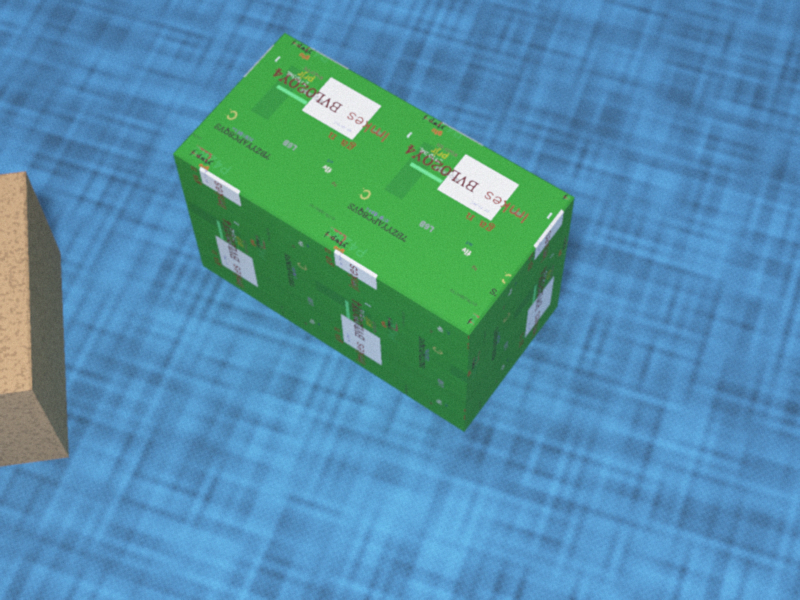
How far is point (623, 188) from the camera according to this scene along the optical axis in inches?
23.15

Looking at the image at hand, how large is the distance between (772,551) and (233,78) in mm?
280

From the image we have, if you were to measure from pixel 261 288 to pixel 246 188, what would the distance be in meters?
0.064

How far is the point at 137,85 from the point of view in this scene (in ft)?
2.019

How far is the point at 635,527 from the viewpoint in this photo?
0.523m

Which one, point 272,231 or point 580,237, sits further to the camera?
point 580,237

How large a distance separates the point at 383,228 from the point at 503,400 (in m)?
0.092

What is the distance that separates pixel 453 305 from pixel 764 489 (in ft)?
0.451

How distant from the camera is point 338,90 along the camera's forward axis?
0.517 metres

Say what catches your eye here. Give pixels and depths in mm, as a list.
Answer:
- box (375, 227): 491 mm

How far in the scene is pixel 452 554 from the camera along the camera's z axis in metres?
0.519

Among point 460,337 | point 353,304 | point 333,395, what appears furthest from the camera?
point 333,395

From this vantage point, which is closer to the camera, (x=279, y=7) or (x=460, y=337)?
(x=460, y=337)

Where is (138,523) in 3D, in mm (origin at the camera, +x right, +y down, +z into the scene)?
(-91, 78, 526)

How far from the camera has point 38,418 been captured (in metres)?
0.507

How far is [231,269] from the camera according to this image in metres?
0.558

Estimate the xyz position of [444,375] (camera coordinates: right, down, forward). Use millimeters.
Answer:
(15, 25, 510)

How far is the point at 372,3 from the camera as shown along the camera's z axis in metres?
0.633
